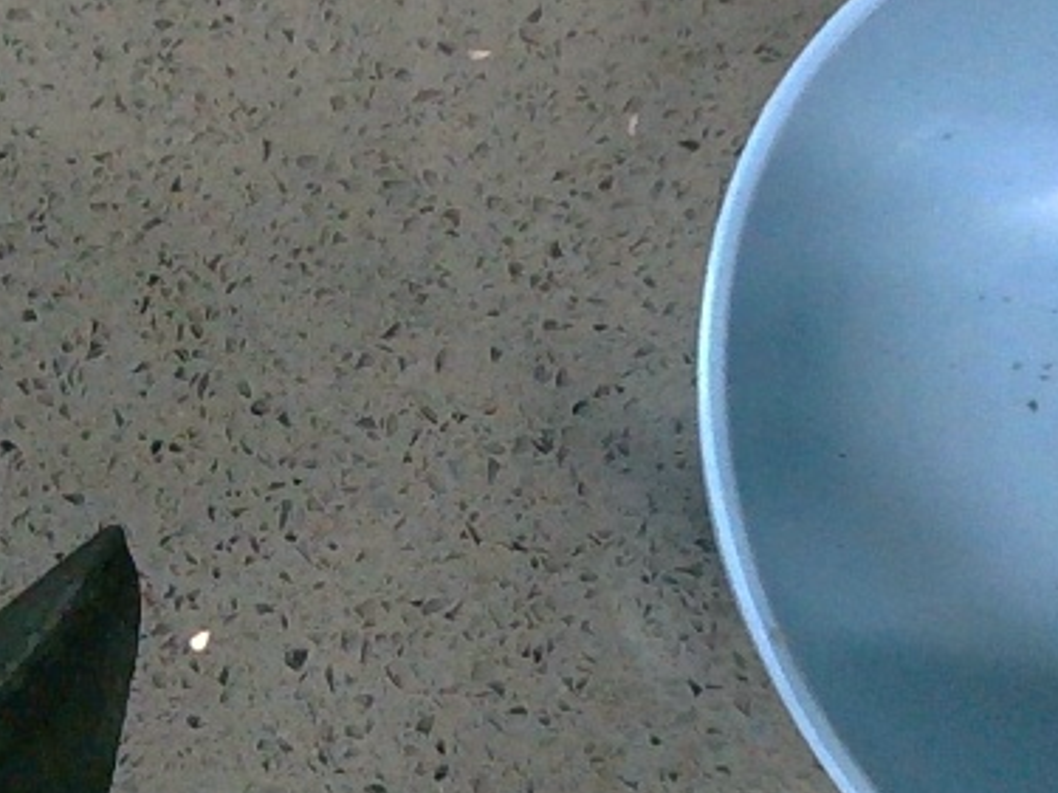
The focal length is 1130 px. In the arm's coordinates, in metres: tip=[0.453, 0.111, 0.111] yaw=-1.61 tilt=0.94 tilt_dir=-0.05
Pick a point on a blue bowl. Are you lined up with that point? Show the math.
Blue bowl: pixel (1048, 269)
Spot straight below the gripper: (532, 658)
Error right in the image: about 0.084 m
Error up in the image: about 0.061 m
Image right, in the arm's axes = (cos(yaw), sin(yaw)) = (cos(-1.61), sin(-1.61)) = (-0.039, -0.999)
Image up, in the arm's axes = (-sin(yaw), cos(yaw)) = (0.999, -0.039)
Move = error right * image right + error up * image up = 0.084 * (-0.039, -0.999) + 0.061 * (0.999, -0.039) = (0.058, -0.086) m
Goal = tip + move = (0.453, 0.111) + (0.058, -0.086) = (0.511, 0.025) m
Length of the move = sqrt(0.058^2 + (-0.086)^2) = 0.104 m
Lined up (within 0.02 m)? 0.104 >= 0.02, so no
